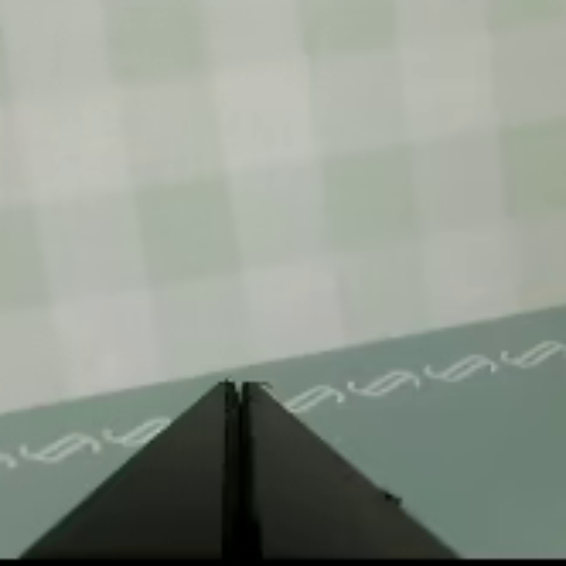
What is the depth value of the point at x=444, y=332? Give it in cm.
36.4 cm.

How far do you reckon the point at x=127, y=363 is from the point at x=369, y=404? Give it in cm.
10.6 cm.

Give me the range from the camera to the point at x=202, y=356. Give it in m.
0.345 m.

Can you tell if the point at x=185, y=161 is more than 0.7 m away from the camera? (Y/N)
N.

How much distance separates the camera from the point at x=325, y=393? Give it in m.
0.356 m.

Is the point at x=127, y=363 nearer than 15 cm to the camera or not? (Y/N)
N.

